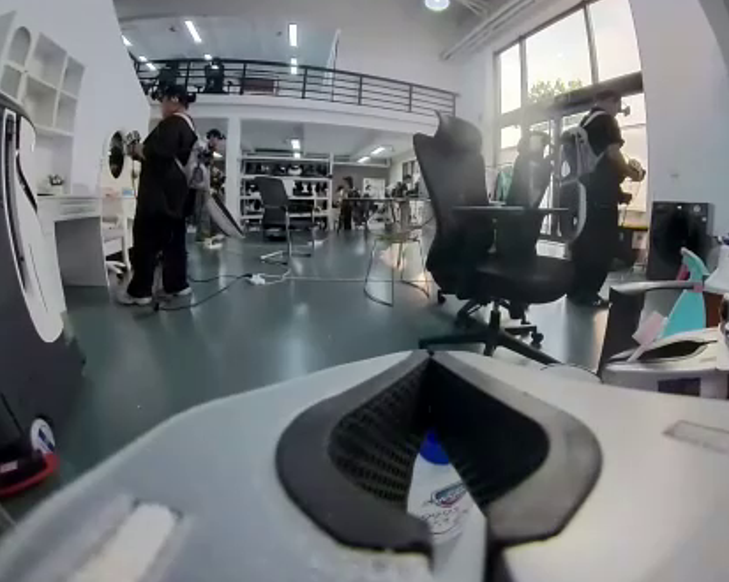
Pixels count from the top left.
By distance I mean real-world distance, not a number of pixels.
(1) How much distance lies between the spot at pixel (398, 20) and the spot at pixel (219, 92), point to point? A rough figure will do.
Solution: 433 cm
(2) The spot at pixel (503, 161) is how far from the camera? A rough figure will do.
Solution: 459 cm
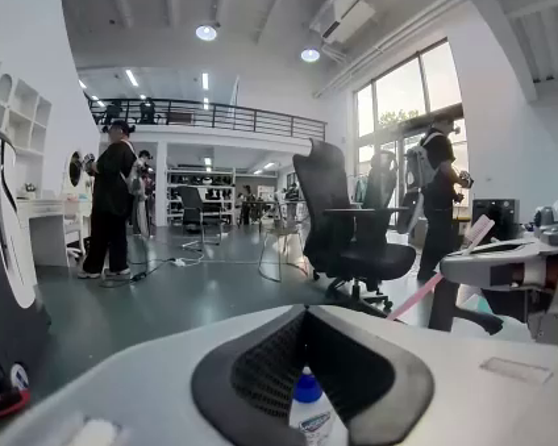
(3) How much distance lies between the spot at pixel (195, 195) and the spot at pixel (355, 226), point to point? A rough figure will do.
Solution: 257 cm
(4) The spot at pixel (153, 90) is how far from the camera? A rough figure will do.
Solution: 539 cm
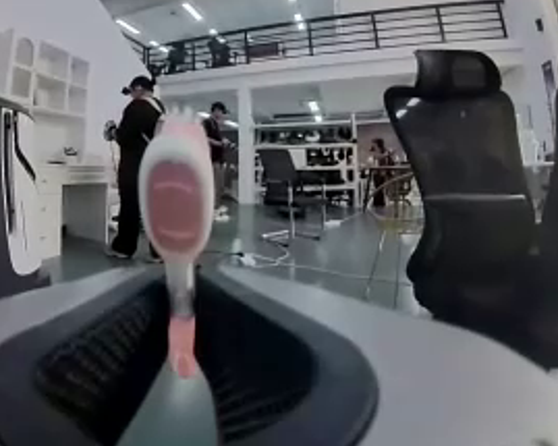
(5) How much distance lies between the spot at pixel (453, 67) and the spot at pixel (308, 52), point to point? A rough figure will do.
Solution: 528 cm
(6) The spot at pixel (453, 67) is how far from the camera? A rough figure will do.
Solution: 93 cm
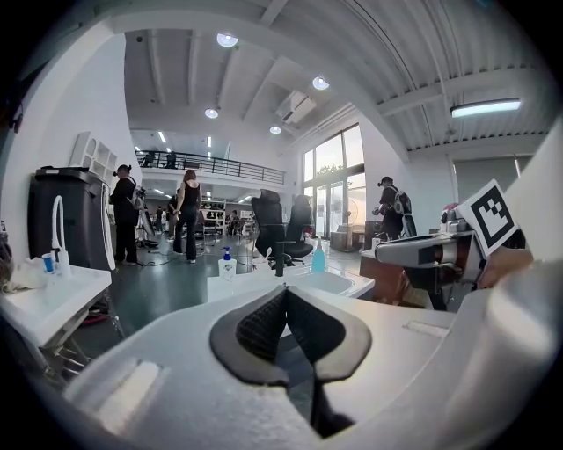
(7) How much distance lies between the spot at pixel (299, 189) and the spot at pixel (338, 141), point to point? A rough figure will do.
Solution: 273 cm
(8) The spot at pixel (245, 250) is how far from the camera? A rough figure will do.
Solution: 320 cm
